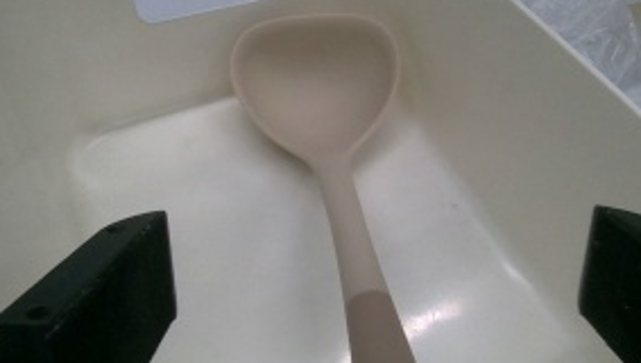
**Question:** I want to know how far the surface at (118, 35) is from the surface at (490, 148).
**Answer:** 18.1 centimeters.

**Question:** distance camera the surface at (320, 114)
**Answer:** 26.0 centimeters.

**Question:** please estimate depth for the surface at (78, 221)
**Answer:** 23.0 centimeters.

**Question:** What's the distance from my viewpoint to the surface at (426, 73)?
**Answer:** 26.0 centimeters.

